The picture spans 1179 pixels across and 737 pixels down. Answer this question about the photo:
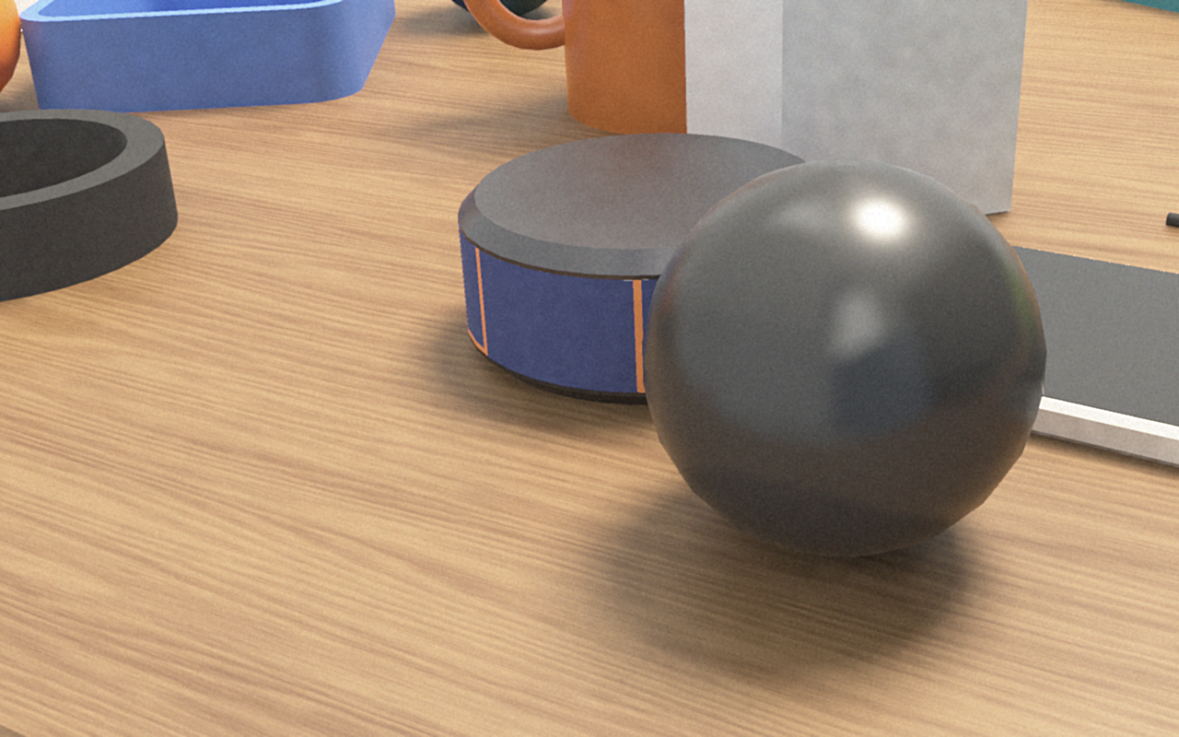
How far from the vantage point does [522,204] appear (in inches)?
12.71

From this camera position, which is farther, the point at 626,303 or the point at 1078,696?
the point at 626,303

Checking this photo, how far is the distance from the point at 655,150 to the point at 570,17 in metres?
0.148

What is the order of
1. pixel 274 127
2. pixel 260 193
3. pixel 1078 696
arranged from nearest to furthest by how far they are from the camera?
pixel 1078 696 < pixel 260 193 < pixel 274 127

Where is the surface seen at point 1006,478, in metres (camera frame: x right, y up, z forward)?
(0.078, -0.021, 0.278)

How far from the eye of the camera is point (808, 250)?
0.732 ft

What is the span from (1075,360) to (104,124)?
0.931 ft

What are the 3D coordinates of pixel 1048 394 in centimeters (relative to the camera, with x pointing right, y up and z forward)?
(8.9, -0.5, 28.9)

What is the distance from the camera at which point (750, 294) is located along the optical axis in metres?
0.224

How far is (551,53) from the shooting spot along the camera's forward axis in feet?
1.907

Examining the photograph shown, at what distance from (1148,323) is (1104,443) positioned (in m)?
0.045

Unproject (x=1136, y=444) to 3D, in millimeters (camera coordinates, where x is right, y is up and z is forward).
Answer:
(103, -14, 280)

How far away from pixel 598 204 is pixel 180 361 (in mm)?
104

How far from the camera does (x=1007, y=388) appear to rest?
0.741 feet

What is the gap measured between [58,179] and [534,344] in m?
0.213

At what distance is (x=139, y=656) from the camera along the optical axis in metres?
0.241

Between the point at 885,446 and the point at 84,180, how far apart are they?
251mm

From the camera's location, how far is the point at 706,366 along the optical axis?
0.228 meters

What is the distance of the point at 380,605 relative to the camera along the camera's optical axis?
0.250 meters

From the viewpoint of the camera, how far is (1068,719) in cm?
21.6

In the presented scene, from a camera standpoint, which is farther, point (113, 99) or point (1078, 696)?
point (113, 99)

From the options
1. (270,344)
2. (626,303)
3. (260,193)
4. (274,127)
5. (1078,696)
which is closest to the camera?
(1078,696)
